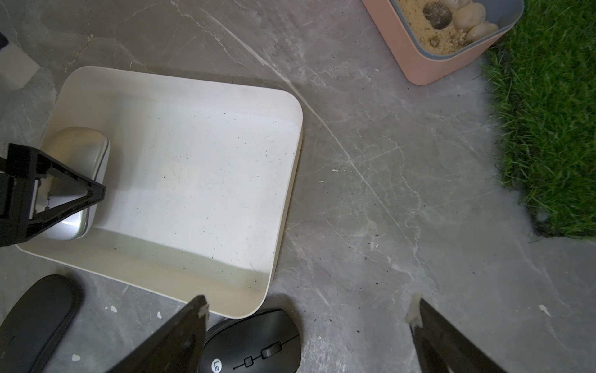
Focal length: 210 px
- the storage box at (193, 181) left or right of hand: left
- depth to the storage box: 23.7 centimeters
